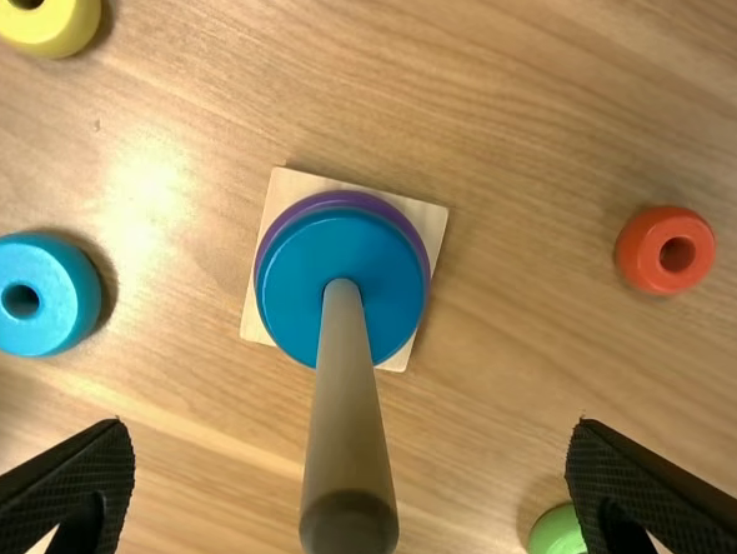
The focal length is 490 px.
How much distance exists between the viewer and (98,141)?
225 millimetres

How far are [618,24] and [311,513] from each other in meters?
0.251

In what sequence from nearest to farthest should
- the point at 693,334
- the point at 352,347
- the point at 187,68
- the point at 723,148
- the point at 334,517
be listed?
the point at 334,517 < the point at 352,347 < the point at 187,68 < the point at 723,148 < the point at 693,334

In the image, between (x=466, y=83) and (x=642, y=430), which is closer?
(x=466, y=83)

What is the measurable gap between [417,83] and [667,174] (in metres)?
0.133

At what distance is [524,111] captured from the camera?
23.4 cm

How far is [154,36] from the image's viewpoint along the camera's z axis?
216 mm

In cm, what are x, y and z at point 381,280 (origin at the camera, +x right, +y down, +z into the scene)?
(0.5, 0.1, 18.9)

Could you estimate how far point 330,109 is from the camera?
22.8 cm

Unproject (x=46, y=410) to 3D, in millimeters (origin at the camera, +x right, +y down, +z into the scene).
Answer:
(-175, 73, 255)

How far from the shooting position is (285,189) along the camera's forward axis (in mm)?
217

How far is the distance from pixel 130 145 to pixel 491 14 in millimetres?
180

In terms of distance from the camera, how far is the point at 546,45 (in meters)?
0.227

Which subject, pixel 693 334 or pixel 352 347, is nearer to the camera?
pixel 352 347

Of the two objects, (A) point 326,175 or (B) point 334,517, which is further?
(A) point 326,175

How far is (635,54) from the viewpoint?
230 millimetres

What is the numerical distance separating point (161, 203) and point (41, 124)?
0.066 m

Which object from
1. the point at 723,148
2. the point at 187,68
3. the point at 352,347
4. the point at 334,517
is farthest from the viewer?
the point at 723,148

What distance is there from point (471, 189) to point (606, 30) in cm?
9.5

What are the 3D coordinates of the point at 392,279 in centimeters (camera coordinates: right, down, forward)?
(0.9, 0.1, 19.0)

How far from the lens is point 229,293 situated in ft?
0.808

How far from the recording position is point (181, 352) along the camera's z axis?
252 mm

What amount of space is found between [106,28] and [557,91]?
0.212 meters
